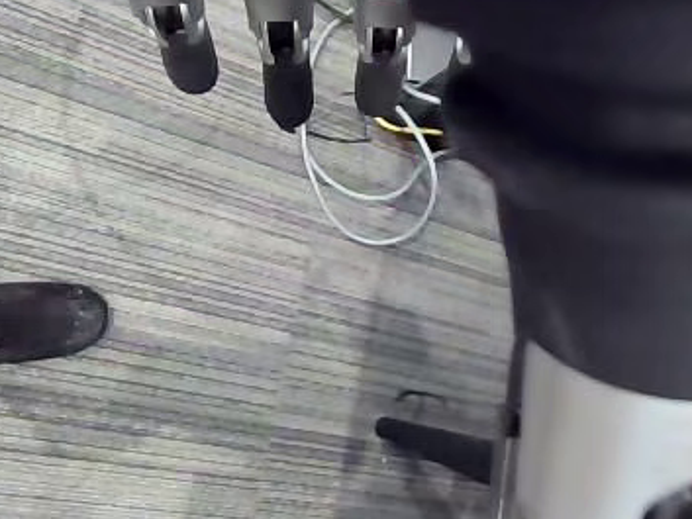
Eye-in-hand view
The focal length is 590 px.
What distance separates point column 671, row 465 from the camera? No need to be exact.
6 centimeters
Between point column 267, row 288 and point column 367, row 165, how far is it? No need to be exact.
19 centimeters
Is point column 367, row 165 nearer to the camera than point column 55, row 138, or the other way round?
Point column 55, row 138
